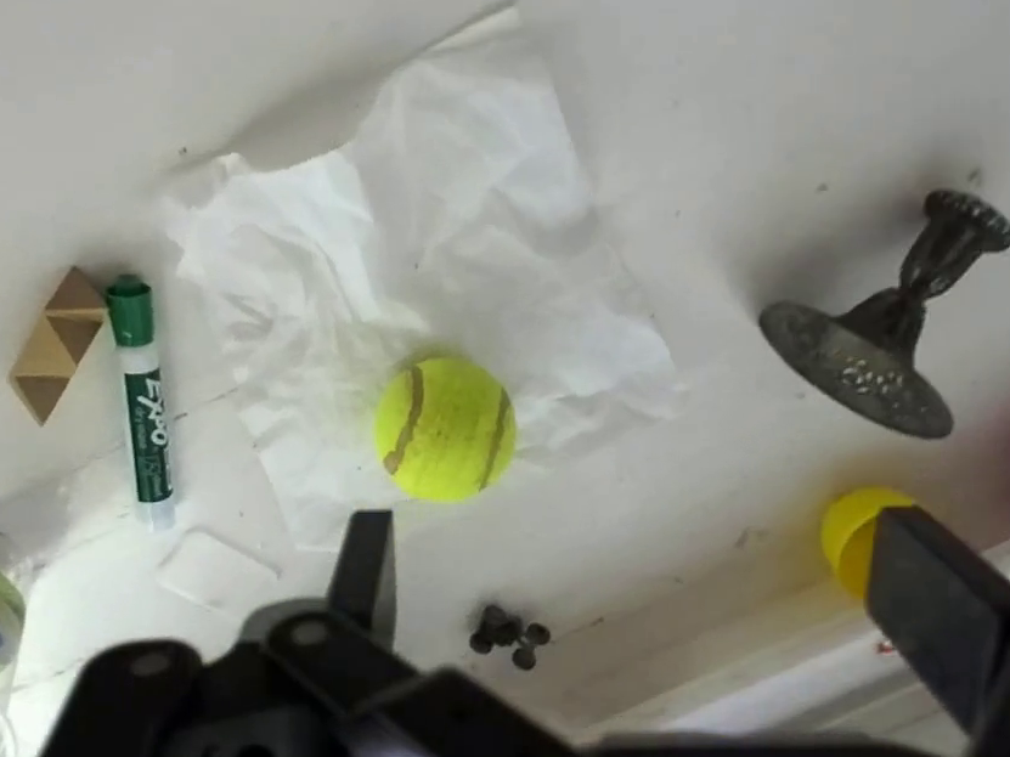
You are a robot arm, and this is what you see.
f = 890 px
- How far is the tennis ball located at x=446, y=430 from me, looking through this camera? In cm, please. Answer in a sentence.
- Looking through the camera, the tennis ball located at x=446, y=430 is about 36.4 cm away.
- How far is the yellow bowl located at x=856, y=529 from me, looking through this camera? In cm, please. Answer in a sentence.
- Looking through the camera, the yellow bowl located at x=856, y=529 is about 45.8 cm away.
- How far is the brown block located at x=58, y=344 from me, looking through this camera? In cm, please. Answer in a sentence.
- Looking through the camera, the brown block located at x=58, y=344 is about 35.8 cm away.
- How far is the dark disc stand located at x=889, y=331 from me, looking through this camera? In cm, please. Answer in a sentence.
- Looking through the camera, the dark disc stand located at x=889, y=331 is about 38.7 cm away.
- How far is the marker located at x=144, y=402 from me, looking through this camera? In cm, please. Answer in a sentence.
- Looking through the camera, the marker located at x=144, y=402 is about 38.0 cm away.
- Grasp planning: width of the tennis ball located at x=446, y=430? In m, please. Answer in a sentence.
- The tennis ball located at x=446, y=430 is approximately 0.061 m in width.
